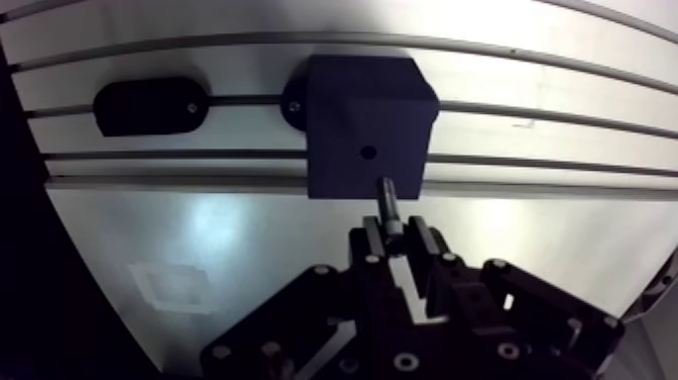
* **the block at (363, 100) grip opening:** 7.4 cm
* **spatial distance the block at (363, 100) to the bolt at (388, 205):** 6.4 cm
